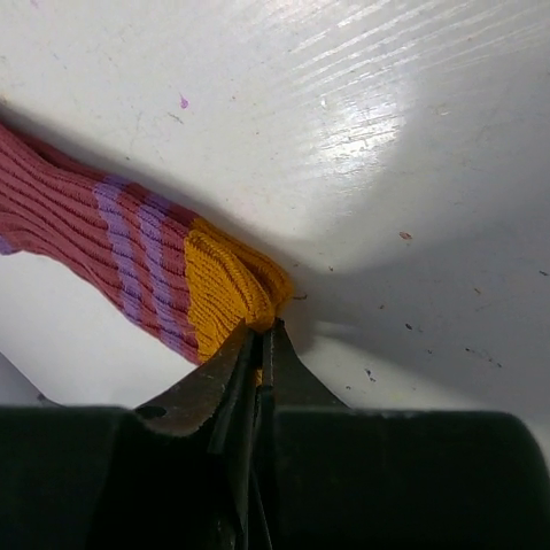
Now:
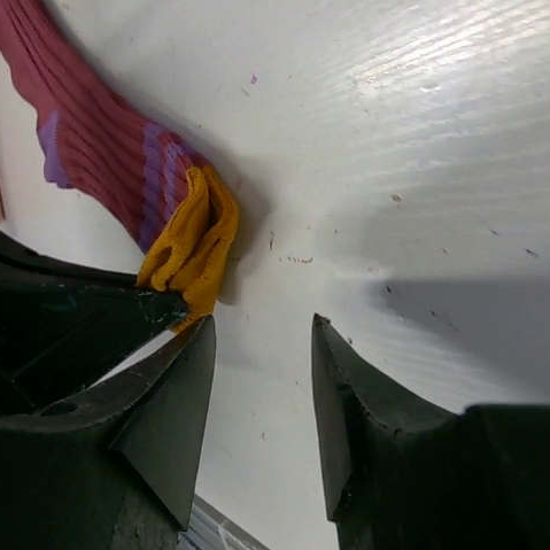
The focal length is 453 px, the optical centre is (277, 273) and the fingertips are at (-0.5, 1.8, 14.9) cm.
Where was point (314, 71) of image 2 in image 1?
[261, 91]
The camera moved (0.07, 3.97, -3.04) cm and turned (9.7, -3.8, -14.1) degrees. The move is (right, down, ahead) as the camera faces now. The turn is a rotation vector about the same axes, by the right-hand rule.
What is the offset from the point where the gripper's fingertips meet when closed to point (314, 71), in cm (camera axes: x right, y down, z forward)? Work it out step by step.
Same point in image 1: (261, 91)
Lens distortion: small
Corrected for the turn = (261, 91) rotated by (-9.7, 3.8, 14.1) degrees = (324, 179)
Disparity in y = 179 − 71 = 108 px
Pixels from centre = 179 − 273 = -94 px
Depth = (focal length × move down − pixels from centre × move ahead) ÷ disparity = (453 × 3.97 − (-94) × (-3.04)) ÷ 108 = (1798.41 − 285.76) ÷ 108 = 1512.65 ÷ 108 = 14.0 cm
Right of the camera = (x − centre x) × depth ÷ focal length = (314 − 277) × 14.0 ÷ 453 = 1.1 cm
Down from the camera = (y − centre y) × depth ÷ focal length = (71 − 273) × 14.0 ÷ 453 = -6.2 cm
From the fingertips = (right, down, depth) − fingertips = (1.1, -6.2, 14.0) − (-0.5, 1.8, 14.9) = (1.6, -8.0, -0.9) cm
If I closed now, would that point be between the fingertips? no
